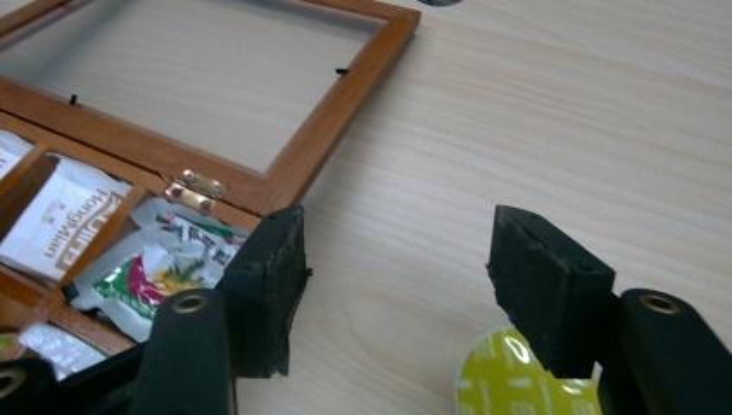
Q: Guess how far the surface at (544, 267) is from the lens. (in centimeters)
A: 7.7 cm, roughly.
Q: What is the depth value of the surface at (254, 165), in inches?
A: Roughly 9.2 in.
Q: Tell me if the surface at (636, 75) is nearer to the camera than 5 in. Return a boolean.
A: False
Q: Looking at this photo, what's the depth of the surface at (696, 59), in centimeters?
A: The camera is 25.2 cm from the surface at (696, 59).
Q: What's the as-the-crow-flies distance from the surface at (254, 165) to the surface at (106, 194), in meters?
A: About 0.079 m.
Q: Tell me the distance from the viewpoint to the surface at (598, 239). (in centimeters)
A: Depth: 20.1 cm.
